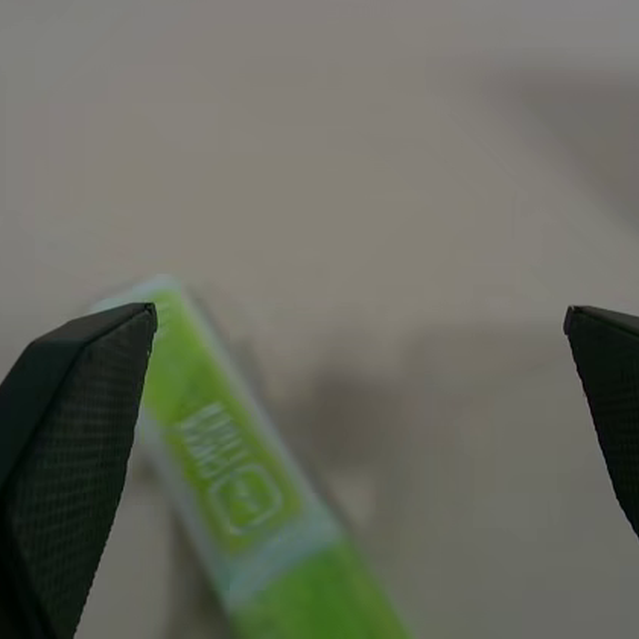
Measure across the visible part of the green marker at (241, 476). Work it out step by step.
Actual size ≈ 2.6 cm
Edges: (178, 515), (287, 449)
Apparent size = sqrt((287 - 178)^2 + (515 - 449)^2) = 127 px
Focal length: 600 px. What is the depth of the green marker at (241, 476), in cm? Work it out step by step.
Depth = focal length * actual size / apparent size = 600 * 2.6 / 127 = 12.3 cm
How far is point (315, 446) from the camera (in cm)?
13.4
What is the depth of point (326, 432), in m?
0.136
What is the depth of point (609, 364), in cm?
9.0
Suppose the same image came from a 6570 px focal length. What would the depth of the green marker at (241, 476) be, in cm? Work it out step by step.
Depth = focal length * actual size / apparent size = 6570 * 2.6 / 127 = 134.5 cm
